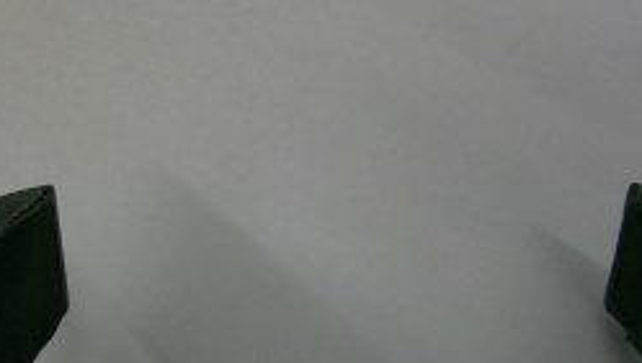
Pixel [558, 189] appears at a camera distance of 114 millimeters.
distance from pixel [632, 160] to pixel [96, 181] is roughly 112 millimeters
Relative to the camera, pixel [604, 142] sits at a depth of 118 millimeters.
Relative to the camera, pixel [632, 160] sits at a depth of 116 millimeters.
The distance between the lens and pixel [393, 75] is 129 millimeters.
